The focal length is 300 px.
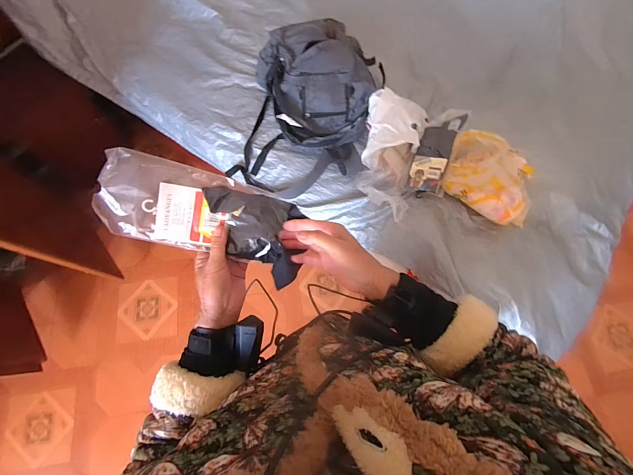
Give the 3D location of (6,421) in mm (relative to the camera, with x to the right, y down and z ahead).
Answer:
(-1217, 722, 1184)

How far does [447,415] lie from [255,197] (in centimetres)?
32.9

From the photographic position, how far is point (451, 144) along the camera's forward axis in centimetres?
74.7

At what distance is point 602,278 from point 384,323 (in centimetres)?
78.0

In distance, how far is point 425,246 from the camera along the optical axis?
0.775m

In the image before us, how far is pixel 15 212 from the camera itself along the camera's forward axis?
1.016 meters

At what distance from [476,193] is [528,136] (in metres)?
0.342

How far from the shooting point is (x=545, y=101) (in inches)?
36.57

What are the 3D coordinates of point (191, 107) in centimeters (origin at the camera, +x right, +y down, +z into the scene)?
(-41.1, -42.6, 99.1)

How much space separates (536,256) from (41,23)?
5.562 ft

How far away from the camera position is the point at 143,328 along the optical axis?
1322mm

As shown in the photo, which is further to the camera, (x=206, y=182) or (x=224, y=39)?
(x=224, y=39)

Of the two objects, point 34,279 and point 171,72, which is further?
point 34,279

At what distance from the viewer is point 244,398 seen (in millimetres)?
298

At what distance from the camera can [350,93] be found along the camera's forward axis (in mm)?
852

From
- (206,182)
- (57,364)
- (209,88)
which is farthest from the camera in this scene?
(57,364)

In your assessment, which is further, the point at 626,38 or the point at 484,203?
the point at 626,38

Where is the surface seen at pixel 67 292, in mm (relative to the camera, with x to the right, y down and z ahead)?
(-1135, 252, 1374)

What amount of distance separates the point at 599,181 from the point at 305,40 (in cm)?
90.0

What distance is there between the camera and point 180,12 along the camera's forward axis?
1.072 m

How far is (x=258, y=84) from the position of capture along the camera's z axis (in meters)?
0.993

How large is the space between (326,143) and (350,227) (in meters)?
0.258

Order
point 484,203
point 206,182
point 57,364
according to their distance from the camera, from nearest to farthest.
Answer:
1. point 206,182
2. point 484,203
3. point 57,364
